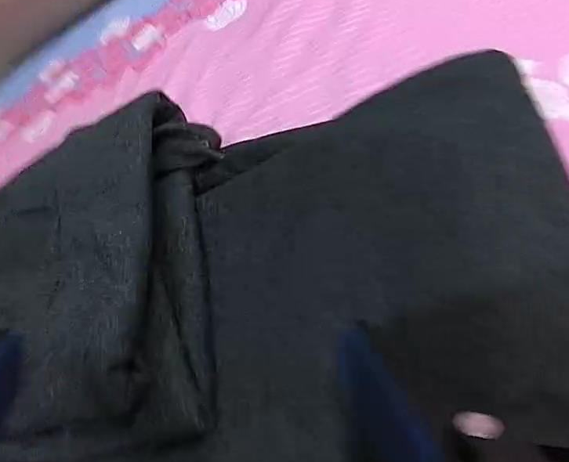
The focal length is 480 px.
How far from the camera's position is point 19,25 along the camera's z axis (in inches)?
18.21

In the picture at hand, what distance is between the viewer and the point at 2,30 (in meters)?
0.46

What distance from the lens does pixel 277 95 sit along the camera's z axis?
0.810 ft

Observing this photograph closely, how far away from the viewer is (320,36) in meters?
0.26

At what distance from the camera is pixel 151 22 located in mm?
396

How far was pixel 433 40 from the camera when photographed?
0.22 metres

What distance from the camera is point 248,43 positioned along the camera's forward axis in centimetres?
29.3

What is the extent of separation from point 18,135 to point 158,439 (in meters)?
0.36

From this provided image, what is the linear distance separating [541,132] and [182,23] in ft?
0.98

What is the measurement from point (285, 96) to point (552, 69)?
13.5cm

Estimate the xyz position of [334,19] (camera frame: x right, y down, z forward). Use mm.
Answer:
(33, -122, 265)

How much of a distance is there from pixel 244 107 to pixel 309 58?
0.05m

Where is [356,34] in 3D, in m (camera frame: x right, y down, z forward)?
(0.043, -0.105, 0.248)

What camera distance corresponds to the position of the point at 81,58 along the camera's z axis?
431 millimetres

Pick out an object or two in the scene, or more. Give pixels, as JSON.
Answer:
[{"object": "pants", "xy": [259, 315]}]
